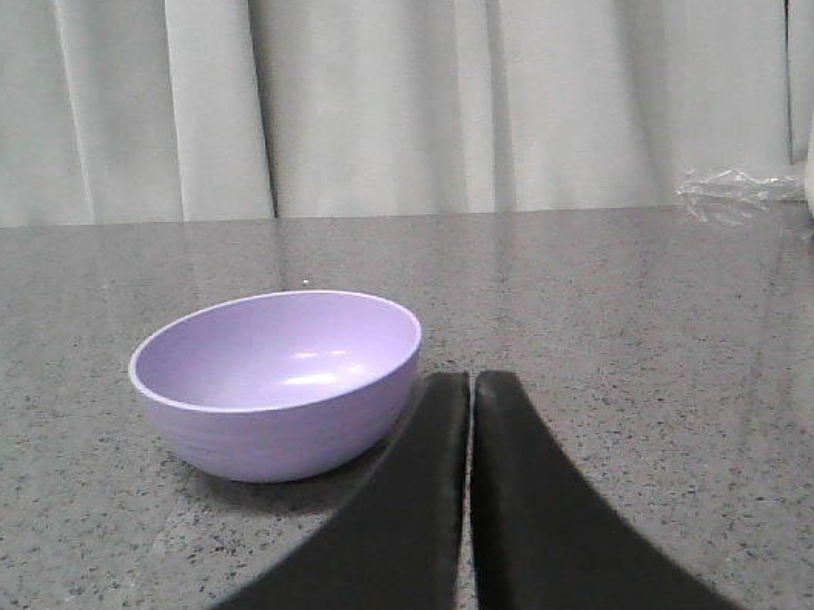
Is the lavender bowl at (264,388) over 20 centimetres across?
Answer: no
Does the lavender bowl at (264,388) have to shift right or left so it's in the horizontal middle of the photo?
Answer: right
